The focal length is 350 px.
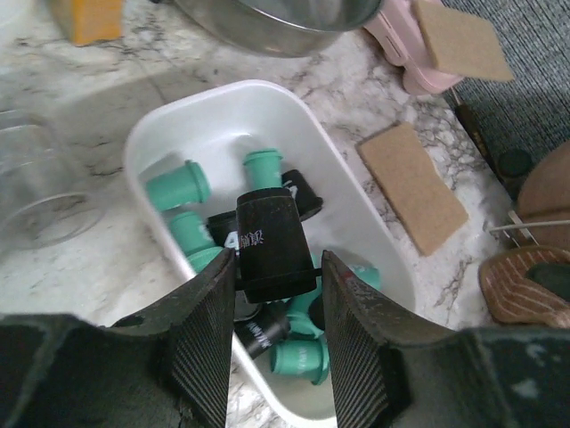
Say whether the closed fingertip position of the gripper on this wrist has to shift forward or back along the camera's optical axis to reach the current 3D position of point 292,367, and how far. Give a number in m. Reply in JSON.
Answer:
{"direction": "forward", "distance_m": 0.108}

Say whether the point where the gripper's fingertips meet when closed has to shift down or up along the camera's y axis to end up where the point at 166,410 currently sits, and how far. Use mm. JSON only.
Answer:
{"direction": "down", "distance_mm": 18}

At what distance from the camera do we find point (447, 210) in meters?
0.428

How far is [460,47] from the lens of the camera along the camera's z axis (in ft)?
1.433

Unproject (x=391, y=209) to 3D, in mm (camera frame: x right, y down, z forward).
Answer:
(120, -6, 392)

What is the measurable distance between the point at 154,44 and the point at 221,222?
0.628ft

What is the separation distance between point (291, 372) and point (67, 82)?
0.287m

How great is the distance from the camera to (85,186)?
0.257m

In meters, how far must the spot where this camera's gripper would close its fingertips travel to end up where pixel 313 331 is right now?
0.143

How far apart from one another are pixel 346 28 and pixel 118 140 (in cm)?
23.1

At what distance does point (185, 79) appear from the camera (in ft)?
1.071

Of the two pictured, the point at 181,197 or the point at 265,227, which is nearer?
the point at 265,227

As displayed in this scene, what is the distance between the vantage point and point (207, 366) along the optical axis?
85 millimetres

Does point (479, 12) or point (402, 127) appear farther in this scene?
point (479, 12)

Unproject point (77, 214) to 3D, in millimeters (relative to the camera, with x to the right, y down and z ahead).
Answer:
(-150, -1, 252)

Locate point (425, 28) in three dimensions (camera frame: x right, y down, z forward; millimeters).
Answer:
(169, -224, 415)

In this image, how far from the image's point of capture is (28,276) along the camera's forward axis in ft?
0.747

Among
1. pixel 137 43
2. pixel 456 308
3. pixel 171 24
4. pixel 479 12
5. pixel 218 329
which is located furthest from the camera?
pixel 479 12

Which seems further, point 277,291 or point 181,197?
point 181,197

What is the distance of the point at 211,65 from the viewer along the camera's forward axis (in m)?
0.344

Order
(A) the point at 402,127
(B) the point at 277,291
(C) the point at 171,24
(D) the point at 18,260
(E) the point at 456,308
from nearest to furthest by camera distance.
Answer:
(B) the point at 277,291, (D) the point at 18,260, (C) the point at 171,24, (E) the point at 456,308, (A) the point at 402,127

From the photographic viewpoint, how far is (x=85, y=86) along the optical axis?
28.2 cm

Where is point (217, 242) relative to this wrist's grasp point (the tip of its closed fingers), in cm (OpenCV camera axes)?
(-4.3, 0.2, 10.9)

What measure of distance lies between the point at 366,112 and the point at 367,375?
0.393 m

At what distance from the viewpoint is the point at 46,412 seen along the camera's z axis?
0.108ft

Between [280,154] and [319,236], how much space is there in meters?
0.086

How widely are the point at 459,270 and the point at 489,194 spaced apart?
151 mm
